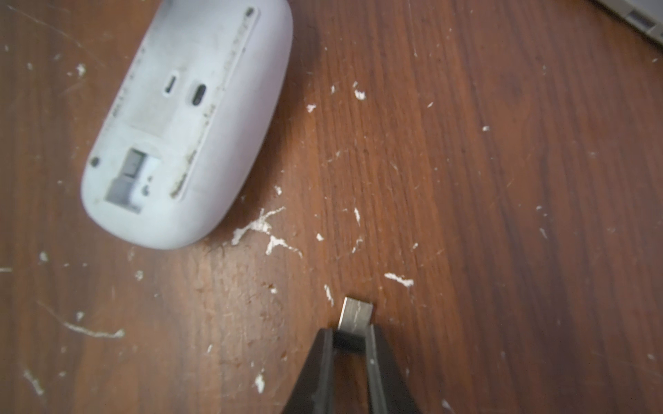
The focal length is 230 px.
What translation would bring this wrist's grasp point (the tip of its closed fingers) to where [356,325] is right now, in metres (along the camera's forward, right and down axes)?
(0.002, 0.006, -0.005)

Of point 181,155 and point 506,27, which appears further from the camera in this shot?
point 506,27

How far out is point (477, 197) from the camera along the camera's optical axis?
0.352 feet

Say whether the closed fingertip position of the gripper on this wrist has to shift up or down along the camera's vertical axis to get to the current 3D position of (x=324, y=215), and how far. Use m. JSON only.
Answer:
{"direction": "up", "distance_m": 0.048}

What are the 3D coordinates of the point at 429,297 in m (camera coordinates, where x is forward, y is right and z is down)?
(0.102, 0.039, 0.036)

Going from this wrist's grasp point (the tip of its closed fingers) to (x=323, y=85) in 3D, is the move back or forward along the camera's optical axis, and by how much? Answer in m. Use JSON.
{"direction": "forward", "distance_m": 0.020}

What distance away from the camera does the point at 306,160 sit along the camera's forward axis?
11.0 cm

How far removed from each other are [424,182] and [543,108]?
68 mm

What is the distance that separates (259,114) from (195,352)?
9.9 cm

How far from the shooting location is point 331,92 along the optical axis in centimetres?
11.5

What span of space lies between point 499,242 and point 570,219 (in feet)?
0.11

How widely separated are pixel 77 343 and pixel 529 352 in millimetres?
195

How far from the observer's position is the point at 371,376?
7.6 cm

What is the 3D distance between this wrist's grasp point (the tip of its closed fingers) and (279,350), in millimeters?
28

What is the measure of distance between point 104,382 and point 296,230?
0.332 ft

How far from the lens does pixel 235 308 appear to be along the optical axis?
0.10 metres

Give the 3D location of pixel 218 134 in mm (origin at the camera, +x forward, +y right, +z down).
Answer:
(85, -45, -25)

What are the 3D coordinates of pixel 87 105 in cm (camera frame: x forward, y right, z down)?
(11.5, -12.6, -4.8)

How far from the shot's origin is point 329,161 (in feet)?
0.36

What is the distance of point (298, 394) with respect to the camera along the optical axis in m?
0.06

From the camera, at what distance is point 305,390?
63mm

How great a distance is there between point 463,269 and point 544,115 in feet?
0.26

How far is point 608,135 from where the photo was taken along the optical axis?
11.0 centimetres

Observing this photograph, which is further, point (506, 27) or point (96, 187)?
point (506, 27)
